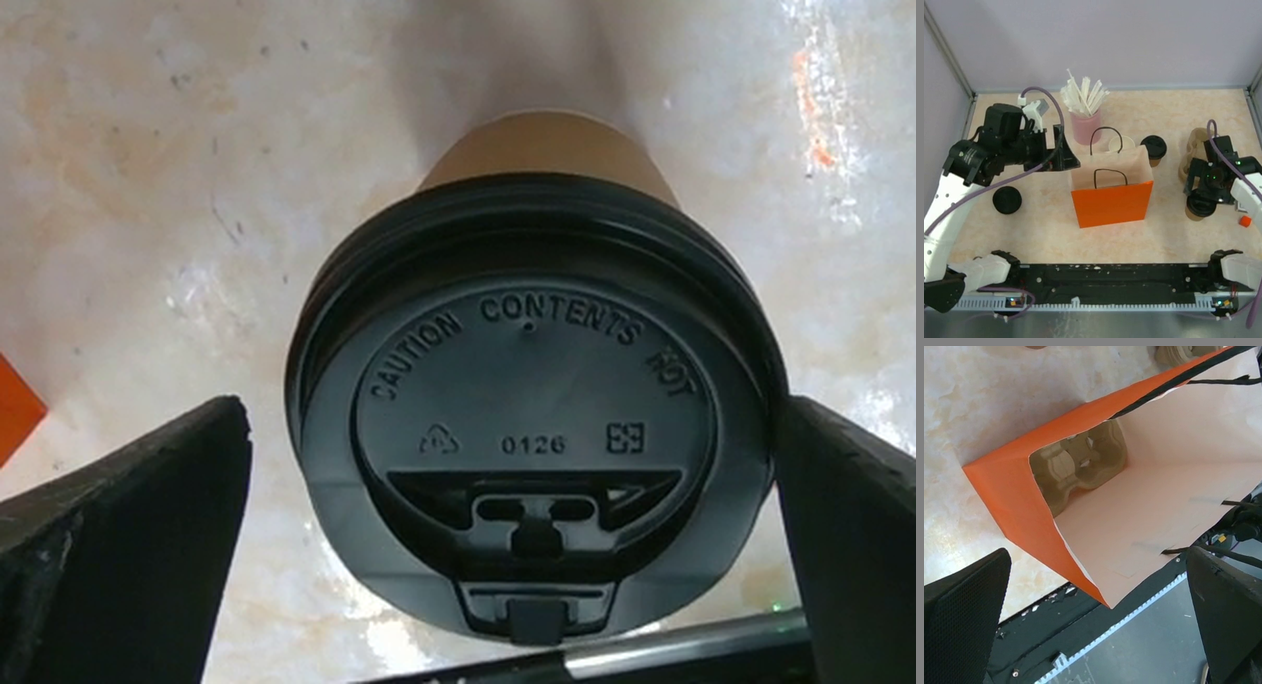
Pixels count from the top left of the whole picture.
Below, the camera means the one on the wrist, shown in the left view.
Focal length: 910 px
Input: the depth at the lidded coffee cup located at 534,405? Answer in a sentence.
Output: The depth is 140 mm.
Input: Tell me if the point at 192,625 is beyond 70 mm from the camera. True or false?
Output: True.
Input: How much distance lies between the lidded coffee cup located at 534,405 and the point at 372,152, point to point? Tell me briefly.
Output: Somewhere around 115 mm.
Input: Please compute the straight-line distance between the point at 351,658 and the point at 192,625. Tell me briefly.
Output: Estimated: 222 mm.
Input: How far off is the point at 372,152 from whoever took this picture? Tell me briefly.
Output: Estimated at 233 mm.
Input: Estimate how far from the lens the point at 714,14 is. Tell me briefly.
Output: Roughly 204 mm from the viewpoint.
Input: The point at 128,177 vs the point at 351,658: is the first one nearer the camera? True or false?
Output: True.
